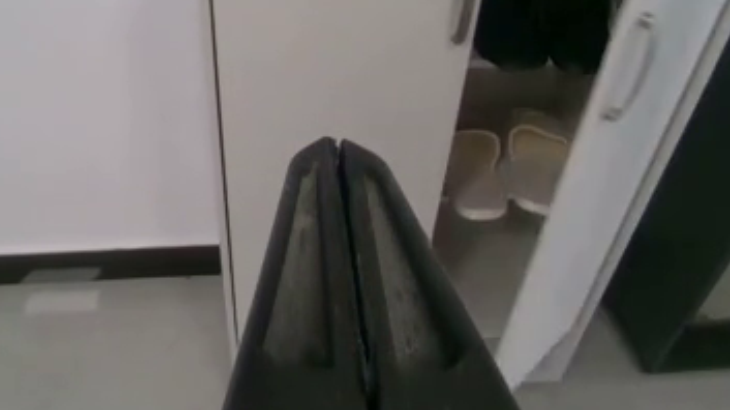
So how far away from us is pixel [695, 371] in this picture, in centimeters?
133.9

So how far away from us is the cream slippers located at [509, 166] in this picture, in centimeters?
103.6

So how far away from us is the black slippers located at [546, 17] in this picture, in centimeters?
89.6

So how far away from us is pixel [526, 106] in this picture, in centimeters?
116.7

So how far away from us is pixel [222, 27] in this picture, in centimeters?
68.4

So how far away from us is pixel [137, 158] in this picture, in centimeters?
113.5

